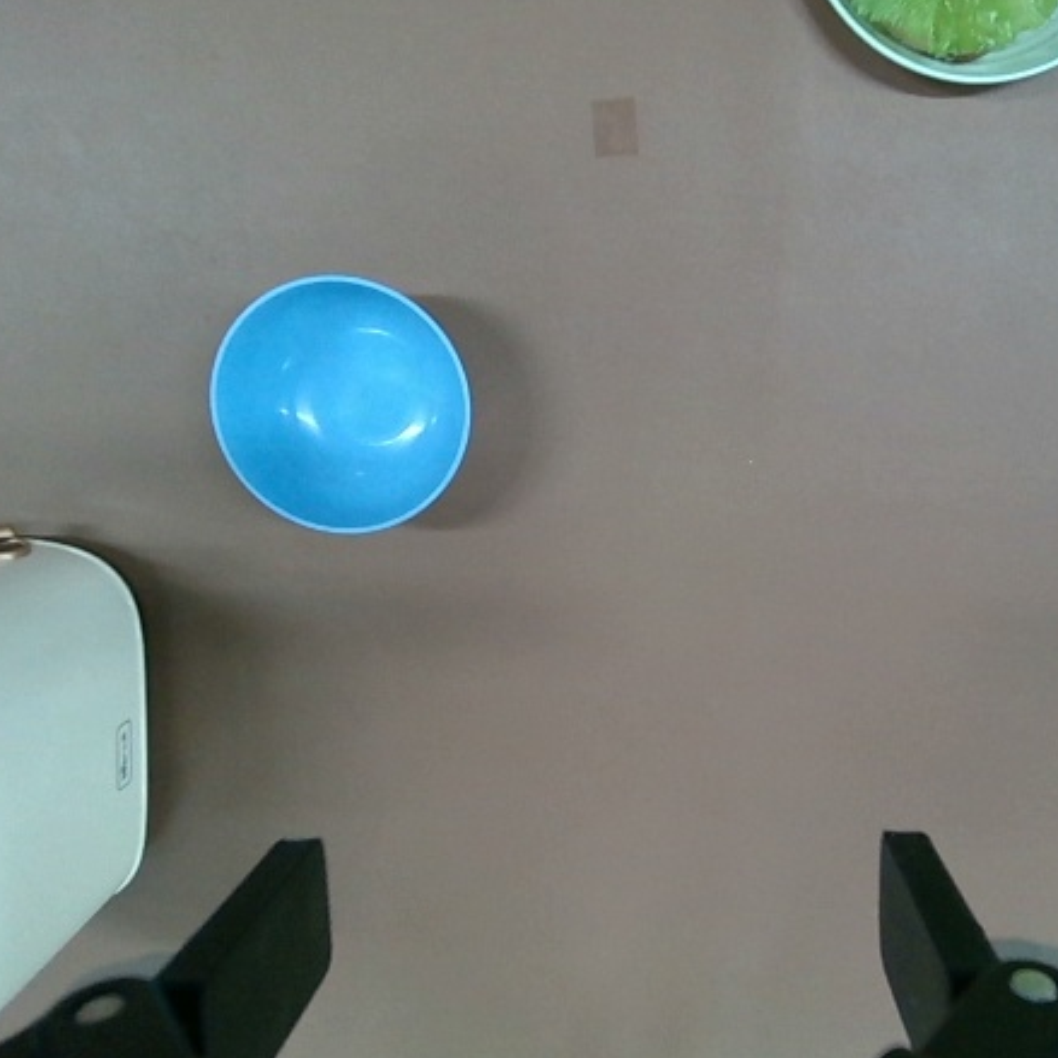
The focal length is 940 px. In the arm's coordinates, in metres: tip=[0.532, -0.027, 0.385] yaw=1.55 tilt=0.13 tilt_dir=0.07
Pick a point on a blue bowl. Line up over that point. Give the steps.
Blue bowl: at (341, 406)
Where the gripper would land: (641, 461)
Error right in the picture ~ -0.169 m
Error up in the picture ~ 0.036 m
Picture right, in the arm's axes = (cos(yaw), sin(yaw)) = (cos(1.55), sin(1.55)) = (0.021, 1.000)
Picture up, in the arm's axes = (-sin(yaw), cos(yaw)) = (-1.000, 0.021)
Move = error right * picture right + error up * picture up = -0.169 * (0.021, 1.000) + 0.036 * (-1.000, 0.021) = (-0.040, -0.168) m
Target = tip + move = (0.532, -0.027) + (-0.040, -0.168) = (0.492, -0.195) m
Length of the move = sqrt((-0.040)**2 + (-0.168)**2) = 0.173 m
Lined up before moving (within 0.02 m)? 0.173 >= 0.02, so no
